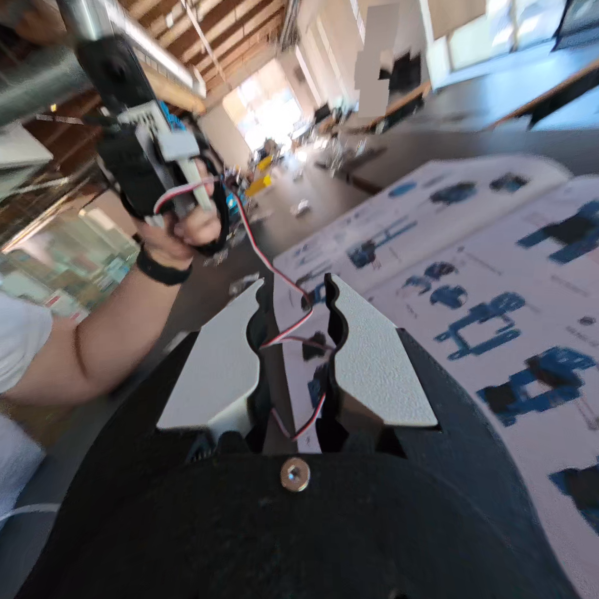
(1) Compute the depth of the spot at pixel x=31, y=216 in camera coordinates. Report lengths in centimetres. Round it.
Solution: About 430 cm.
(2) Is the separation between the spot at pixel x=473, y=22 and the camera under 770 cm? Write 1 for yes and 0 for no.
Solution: 1
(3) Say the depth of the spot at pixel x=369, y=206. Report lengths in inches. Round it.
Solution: Somewhere near 15 in.
